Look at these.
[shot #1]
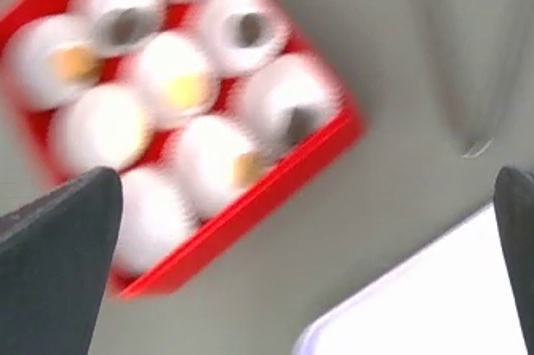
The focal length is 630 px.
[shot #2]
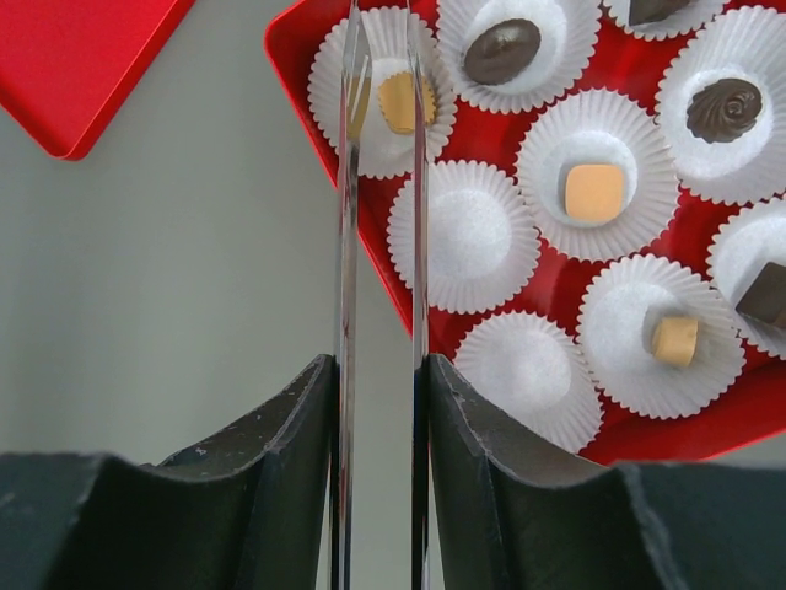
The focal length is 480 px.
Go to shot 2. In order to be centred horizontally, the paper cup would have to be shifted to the left.
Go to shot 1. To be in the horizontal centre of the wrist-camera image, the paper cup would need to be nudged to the right.
